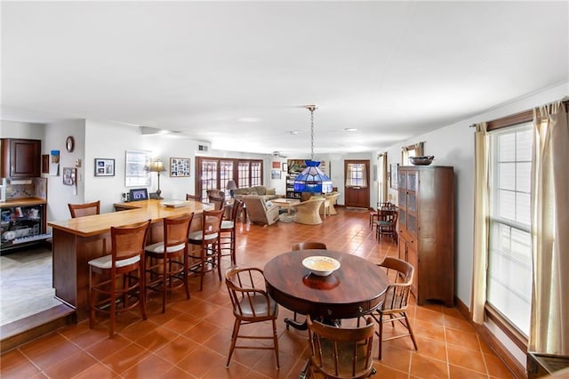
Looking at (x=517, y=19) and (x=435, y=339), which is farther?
(x=435, y=339)

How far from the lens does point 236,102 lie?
2.72 meters

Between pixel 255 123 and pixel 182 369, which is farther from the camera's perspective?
pixel 255 123

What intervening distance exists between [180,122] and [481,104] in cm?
380

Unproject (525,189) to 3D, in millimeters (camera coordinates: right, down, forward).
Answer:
(2122, -4, 2246)

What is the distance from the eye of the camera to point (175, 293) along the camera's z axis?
134 inches

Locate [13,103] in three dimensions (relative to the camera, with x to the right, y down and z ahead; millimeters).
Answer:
(-3175, -1006, 2996)

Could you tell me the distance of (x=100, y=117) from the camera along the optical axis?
12.5 ft

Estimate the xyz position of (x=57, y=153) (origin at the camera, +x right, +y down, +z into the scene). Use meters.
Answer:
(-4.09, -0.65, 4.60)

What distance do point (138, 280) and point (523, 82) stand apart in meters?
4.13

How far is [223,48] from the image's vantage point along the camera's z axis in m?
1.51

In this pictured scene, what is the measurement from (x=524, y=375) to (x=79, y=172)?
6.00 metres

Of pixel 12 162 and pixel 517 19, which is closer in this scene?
pixel 517 19

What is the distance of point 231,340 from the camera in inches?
91.0

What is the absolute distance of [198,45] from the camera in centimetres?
148

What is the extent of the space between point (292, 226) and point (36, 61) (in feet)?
20.4

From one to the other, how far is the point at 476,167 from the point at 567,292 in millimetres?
1306

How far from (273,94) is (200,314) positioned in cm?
252

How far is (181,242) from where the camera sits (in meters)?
3.07

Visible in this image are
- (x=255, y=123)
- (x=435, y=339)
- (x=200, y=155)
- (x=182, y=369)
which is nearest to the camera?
(x=182, y=369)

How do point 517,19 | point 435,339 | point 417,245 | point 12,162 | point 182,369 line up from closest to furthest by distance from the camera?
point 517,19 < point 182,369 < point 435,339 < point 417,245 < point 12,162

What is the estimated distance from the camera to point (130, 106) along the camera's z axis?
3.00 metres

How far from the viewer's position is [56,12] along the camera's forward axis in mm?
1188
